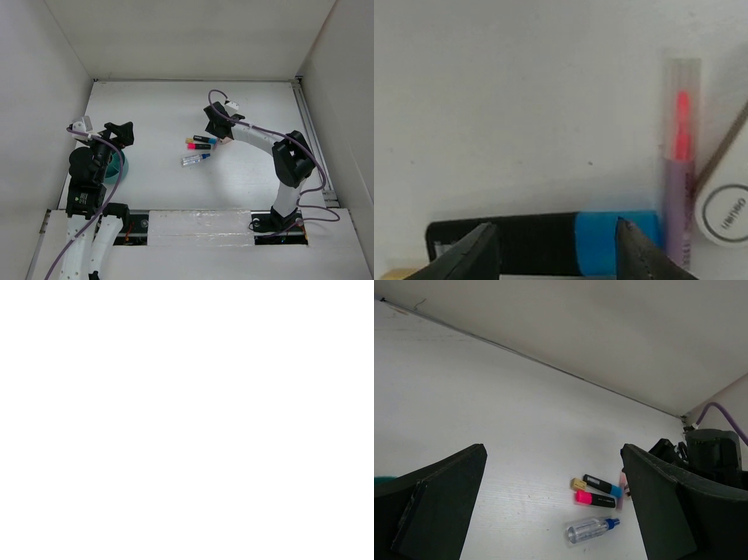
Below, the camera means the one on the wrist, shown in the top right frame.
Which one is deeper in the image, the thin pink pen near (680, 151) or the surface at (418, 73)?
the surface at (418, 73)

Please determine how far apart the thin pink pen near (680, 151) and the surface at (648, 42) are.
44 mm

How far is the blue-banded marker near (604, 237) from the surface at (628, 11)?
89 mm

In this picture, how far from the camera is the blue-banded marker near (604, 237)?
197 mm

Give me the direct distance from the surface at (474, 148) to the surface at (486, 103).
21 mm

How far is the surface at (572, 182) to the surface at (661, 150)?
40 mm

